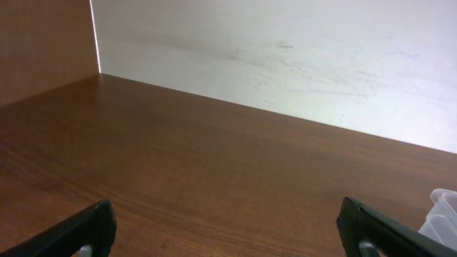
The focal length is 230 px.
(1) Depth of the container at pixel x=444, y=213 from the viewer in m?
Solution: 0.234m
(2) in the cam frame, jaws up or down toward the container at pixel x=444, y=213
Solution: down
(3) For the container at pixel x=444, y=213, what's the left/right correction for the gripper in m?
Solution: right: 0.220m
